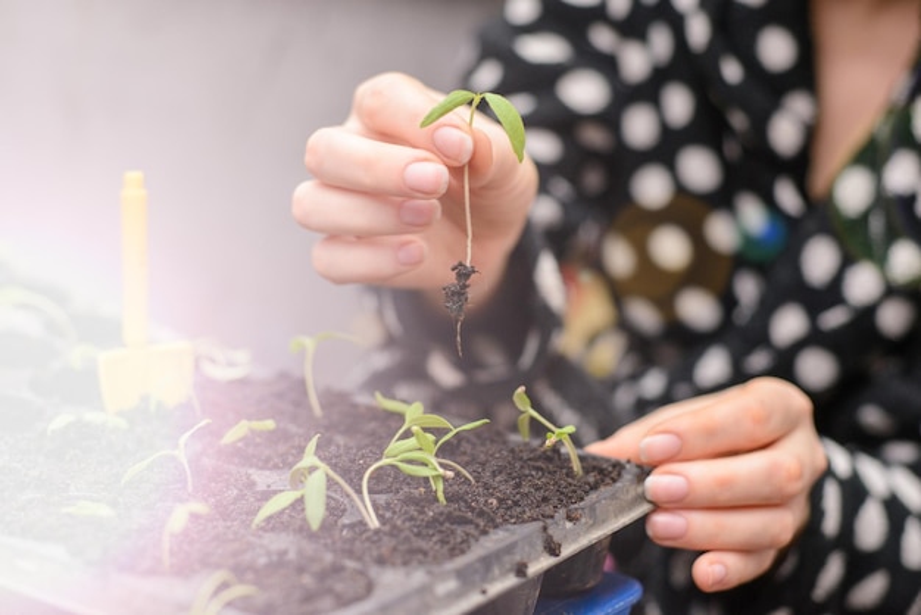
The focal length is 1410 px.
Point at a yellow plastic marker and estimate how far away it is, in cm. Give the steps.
Pixel: (137, 350)
Endpoints: (131, 171), (146, 395)
Size in pixels = √((146 - 131)² + (395 - 171)²) = 225 px
Actual size ≈ 9.2 cm
Distance = focal length · actual size / size in pixels = 1410 · 9.2 / 225 = 57.7 cm
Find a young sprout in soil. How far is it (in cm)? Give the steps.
Pixel: (517, 146)
Endpoints: (458, 352), (484, 93)
Size in pixels = √((484 - 458)² + (352 - 93)²) = 260 px
Actual size ≈ 9.4 cm
Distance = focal length · actual size / size in pixels = 1410 · 9.4 / 260 = 51.0 cm
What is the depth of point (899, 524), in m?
0.702
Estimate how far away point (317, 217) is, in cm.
59.2
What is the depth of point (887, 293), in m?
0.753
